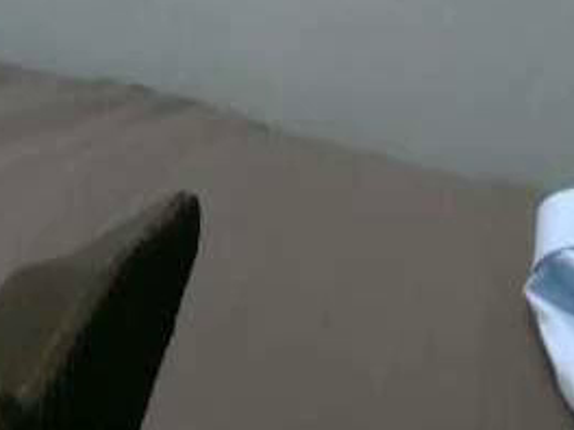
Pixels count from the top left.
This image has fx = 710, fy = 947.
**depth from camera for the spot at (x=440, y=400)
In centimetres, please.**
Its depth is about 52.5 cm.

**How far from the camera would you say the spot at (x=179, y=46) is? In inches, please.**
That's 37.5 in.

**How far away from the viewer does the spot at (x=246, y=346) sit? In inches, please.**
Maybe 22.4 in.

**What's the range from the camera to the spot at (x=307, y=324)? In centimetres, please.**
59.1 cm from the camera.

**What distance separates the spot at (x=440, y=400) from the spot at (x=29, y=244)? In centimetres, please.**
About 36.2 cm.

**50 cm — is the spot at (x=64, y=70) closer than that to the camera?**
no

